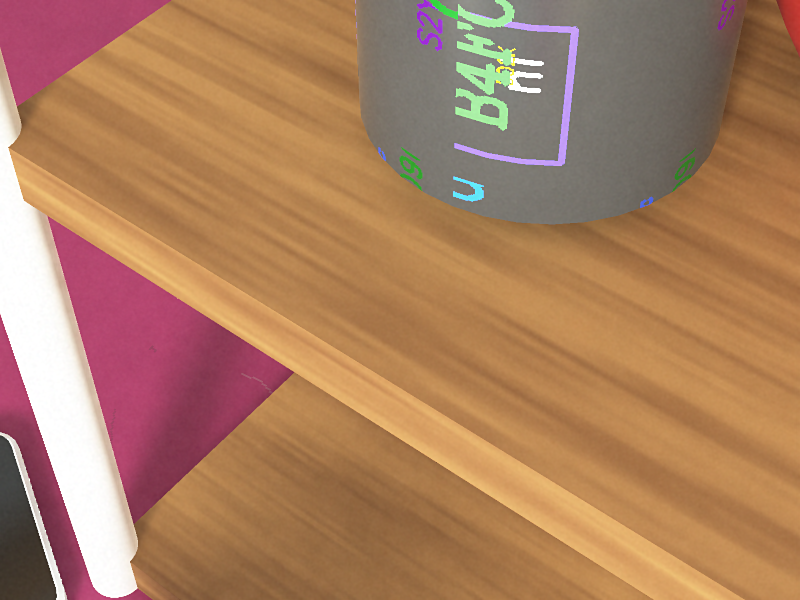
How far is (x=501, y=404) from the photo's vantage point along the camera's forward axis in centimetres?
24.3

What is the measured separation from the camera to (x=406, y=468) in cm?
43.0

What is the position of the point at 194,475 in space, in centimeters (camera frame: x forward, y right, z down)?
(42.9, -6.3, 5.4)

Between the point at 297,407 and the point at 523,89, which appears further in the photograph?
the point at 297,407

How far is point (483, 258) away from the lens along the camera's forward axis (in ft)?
0.872

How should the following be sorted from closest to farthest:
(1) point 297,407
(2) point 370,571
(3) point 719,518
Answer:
(3) point 719,518
(2) point 370,571
(1) point 297,407

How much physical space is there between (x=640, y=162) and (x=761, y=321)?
36 millimetres

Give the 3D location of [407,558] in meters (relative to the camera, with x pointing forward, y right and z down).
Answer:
(0.409, 0.002, 0.075)

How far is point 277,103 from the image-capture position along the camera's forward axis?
29.6 centimetres

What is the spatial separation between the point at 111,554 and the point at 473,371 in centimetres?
19.1

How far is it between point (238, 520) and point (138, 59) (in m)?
0.163

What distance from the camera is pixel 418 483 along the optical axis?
42.7 cm

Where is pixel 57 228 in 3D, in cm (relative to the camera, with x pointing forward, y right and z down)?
(52.2, -12.8, -2.7)

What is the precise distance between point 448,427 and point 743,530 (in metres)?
0.052

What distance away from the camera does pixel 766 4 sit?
0.317 metres

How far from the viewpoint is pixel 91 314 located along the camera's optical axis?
1.619ft

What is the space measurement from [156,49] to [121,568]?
16.9 cm

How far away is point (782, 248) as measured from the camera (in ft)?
0.875

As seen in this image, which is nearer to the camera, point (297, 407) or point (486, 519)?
point (486, 519)

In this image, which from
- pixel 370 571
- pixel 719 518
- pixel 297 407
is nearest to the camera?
pixel 719 518

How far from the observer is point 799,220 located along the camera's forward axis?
272 mm

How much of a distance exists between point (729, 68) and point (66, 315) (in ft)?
0.536

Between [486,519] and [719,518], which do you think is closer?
[719,518]
